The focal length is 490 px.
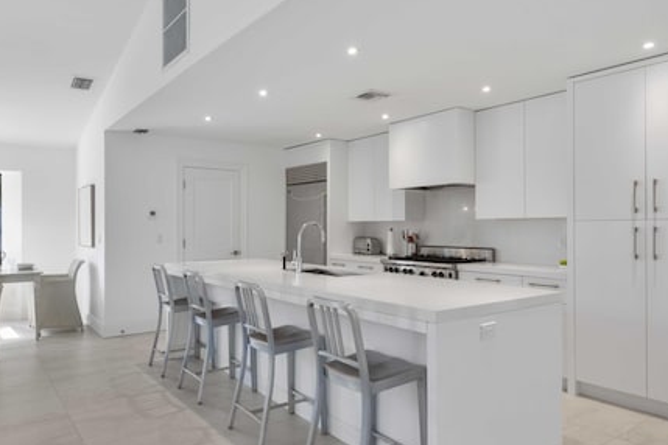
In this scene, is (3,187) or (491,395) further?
(3,187)

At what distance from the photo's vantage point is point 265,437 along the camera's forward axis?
9.05ft

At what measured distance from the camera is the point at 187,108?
4416 mm

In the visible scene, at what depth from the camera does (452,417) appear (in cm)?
205

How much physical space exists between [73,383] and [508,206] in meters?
3.99

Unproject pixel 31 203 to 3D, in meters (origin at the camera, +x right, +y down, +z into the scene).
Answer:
(-4.47, -0.29, 6.94)

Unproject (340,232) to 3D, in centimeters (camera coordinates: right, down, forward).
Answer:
(6, 13, 619)

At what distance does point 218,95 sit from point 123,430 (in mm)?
2606

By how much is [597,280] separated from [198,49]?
317 centimetres

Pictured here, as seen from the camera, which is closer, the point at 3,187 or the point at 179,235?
the point at 179,235

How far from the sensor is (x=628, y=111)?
11.6 ft

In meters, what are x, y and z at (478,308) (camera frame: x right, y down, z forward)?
(0.61, 0.37, 2.15)

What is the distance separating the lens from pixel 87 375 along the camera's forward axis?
3932mm

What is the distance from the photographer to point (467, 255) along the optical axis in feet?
16.9

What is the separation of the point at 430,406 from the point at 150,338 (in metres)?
4.10

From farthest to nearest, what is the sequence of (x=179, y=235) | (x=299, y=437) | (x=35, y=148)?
(x=35, y=148), (x=179, y=235), (x=299, y=437)

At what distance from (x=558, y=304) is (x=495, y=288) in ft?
0.99

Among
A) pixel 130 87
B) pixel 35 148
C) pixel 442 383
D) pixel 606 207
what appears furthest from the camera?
pixel 35 148

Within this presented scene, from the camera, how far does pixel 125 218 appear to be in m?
5.42

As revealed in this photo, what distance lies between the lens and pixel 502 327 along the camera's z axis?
2.29m

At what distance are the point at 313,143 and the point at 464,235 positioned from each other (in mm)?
2280

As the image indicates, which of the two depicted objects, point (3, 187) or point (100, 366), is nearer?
point (100, 366)

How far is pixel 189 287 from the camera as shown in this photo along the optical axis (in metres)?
3.62
